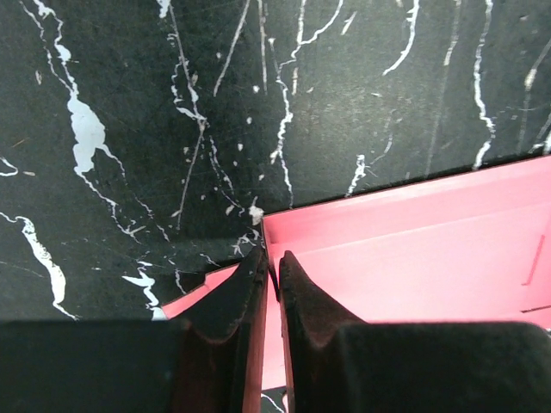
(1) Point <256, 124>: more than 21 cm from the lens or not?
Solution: No
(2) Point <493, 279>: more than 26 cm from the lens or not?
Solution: No
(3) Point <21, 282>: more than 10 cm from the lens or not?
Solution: Yes
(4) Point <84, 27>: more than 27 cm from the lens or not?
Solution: No
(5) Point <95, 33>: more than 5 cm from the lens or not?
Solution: Yes
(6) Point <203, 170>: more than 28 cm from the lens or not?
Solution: No
